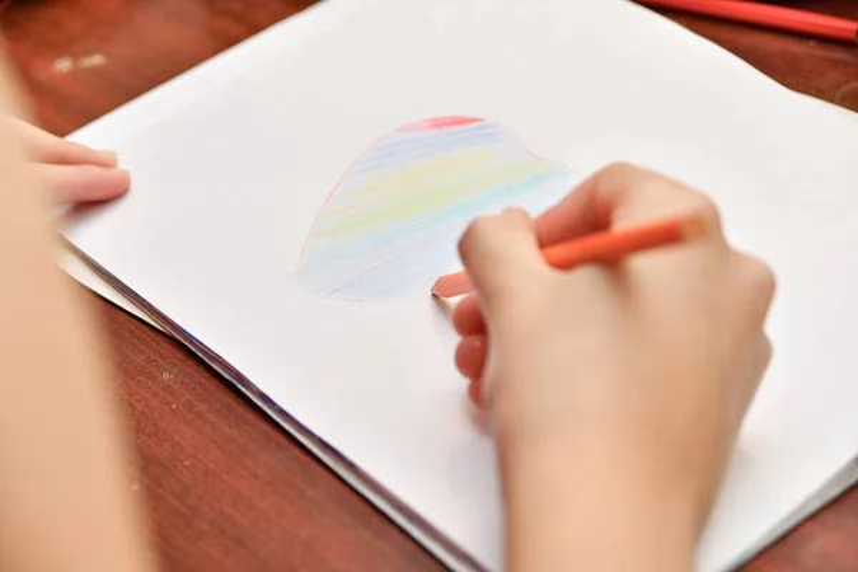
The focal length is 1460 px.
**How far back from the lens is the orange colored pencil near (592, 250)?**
484 mm

